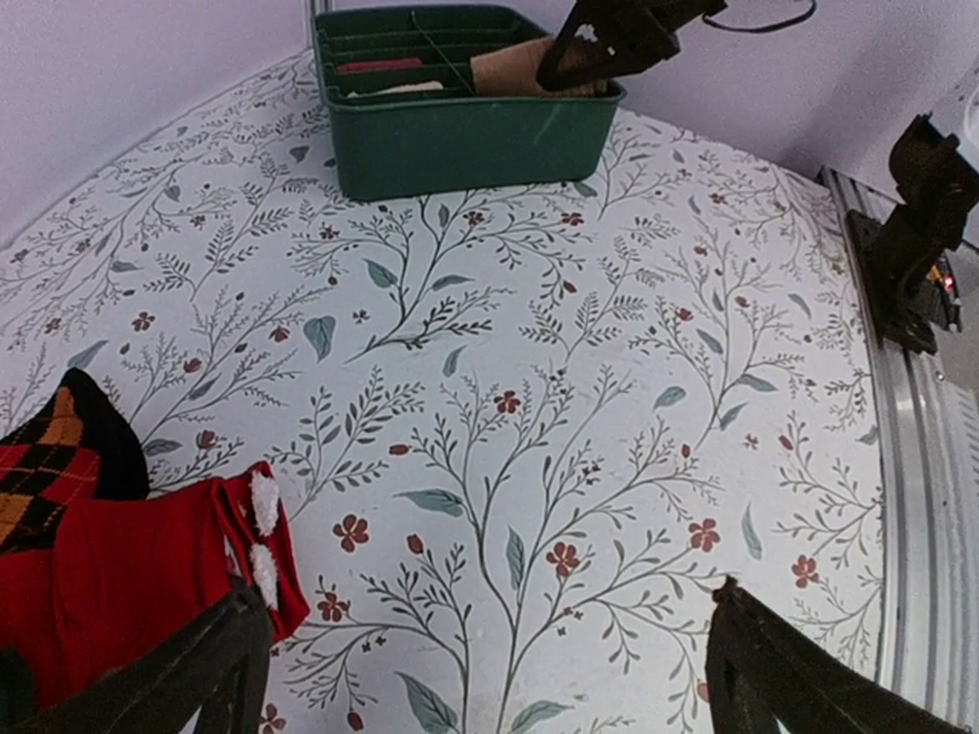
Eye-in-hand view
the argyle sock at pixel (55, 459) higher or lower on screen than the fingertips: higher
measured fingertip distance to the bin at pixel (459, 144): 0.334 m
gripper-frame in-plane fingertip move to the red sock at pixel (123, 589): 0.149 m to the left, then 0.069 m down
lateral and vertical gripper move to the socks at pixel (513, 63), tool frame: 0.019 m to the right, then 0.137 m up
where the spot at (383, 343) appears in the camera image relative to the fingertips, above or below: above
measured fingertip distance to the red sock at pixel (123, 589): 0.171 m
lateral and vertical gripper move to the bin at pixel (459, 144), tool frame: 0.020 m to the left, then 0.075 m up
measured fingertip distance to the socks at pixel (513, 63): 0.366 m
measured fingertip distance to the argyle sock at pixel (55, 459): 0.255 m
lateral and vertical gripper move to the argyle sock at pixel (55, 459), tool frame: 0.228 m to the left, then 0.050 m down
